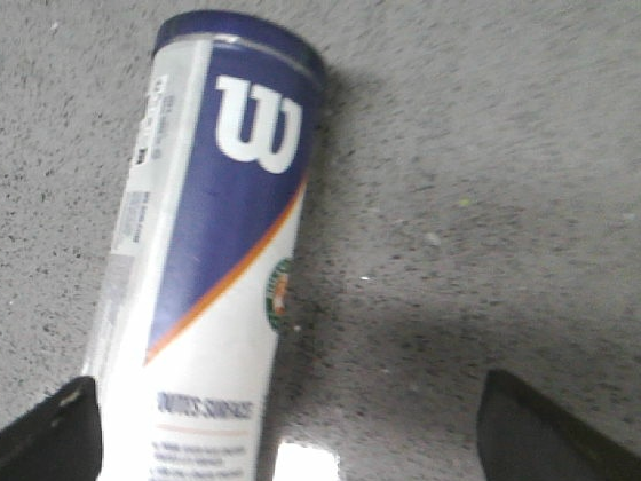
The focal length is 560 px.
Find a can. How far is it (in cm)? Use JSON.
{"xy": [183, 344], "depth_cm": 19.6}
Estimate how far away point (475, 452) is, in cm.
24.8
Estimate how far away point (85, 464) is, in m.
0.104
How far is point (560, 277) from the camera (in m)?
0.257
